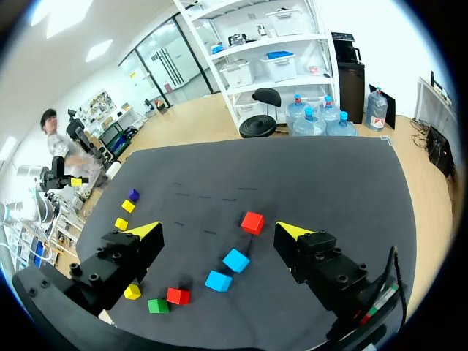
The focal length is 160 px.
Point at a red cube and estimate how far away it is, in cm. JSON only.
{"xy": [254, 221], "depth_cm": 25.5}
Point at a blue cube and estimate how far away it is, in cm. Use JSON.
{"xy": [236, 261], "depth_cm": 21.6}
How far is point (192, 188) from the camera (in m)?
0.42
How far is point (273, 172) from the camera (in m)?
0.35
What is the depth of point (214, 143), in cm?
52.2
